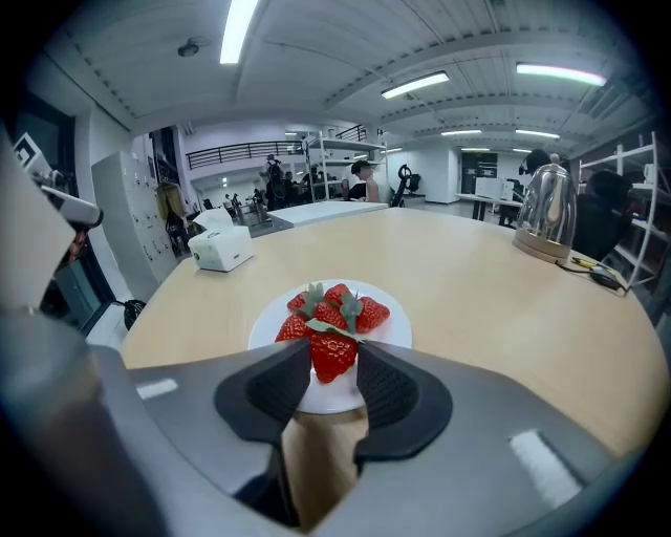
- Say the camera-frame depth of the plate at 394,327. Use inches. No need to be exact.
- about 5 inches
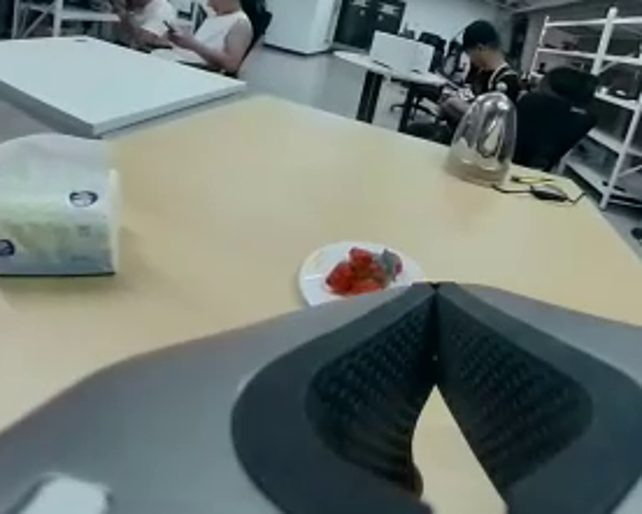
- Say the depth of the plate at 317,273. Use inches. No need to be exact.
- about 17 inches
